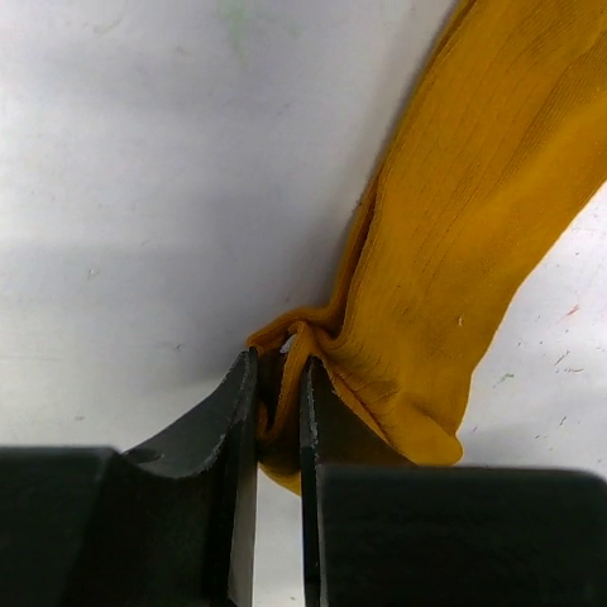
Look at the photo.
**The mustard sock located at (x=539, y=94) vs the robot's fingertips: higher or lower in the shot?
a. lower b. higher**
b. higher

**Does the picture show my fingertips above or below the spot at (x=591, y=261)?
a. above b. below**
b. below

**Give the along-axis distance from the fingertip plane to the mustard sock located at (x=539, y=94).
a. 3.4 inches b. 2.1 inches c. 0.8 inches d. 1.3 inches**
b. 2.1 inches

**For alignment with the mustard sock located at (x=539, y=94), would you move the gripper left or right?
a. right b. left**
a. right

